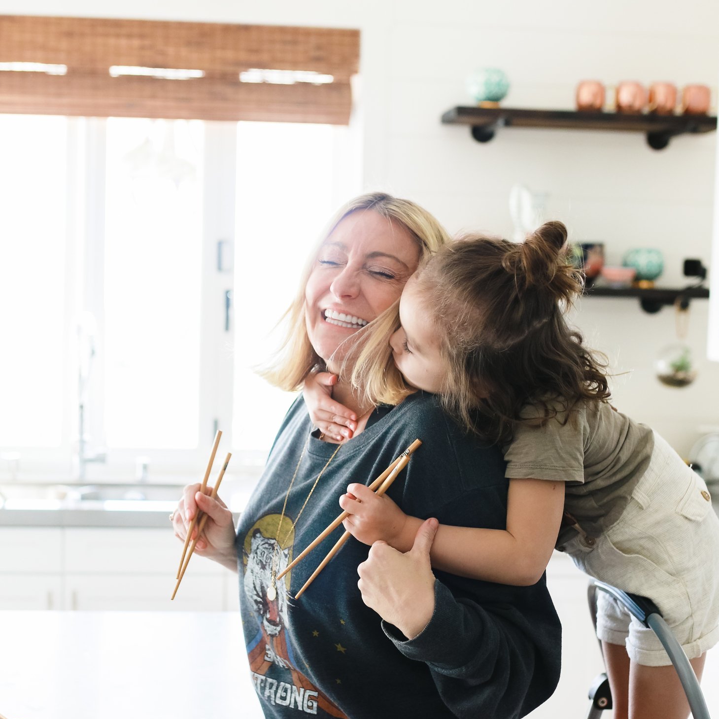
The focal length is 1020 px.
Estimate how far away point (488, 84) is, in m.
3.37
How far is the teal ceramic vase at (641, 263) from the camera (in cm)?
346.7
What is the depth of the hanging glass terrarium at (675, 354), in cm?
353.3
